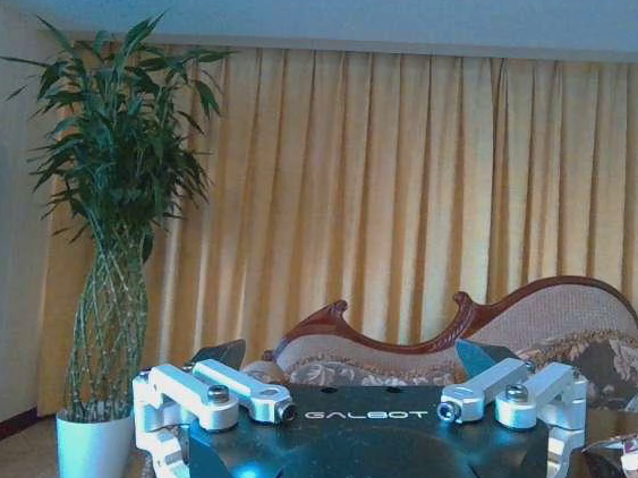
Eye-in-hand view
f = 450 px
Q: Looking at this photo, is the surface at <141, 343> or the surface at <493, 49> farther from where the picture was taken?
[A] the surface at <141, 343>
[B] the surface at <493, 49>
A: [B] the surface at <493, 49>
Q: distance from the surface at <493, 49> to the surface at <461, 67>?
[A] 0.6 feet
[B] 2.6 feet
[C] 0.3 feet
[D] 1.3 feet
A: [A] 0.6 feet
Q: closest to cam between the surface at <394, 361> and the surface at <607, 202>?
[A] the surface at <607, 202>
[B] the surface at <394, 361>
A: [B] the surface at <394, 361>
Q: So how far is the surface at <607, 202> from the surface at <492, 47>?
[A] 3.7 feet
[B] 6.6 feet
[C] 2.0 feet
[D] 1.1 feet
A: [A] 3.7 feet
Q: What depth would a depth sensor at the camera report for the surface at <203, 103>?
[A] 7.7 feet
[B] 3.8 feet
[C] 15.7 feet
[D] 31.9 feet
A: [A] 7.7 feet
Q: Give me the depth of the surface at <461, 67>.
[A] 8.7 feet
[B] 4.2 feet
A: [A] 8.7 feet
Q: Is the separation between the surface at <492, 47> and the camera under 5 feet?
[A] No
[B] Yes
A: [A] No
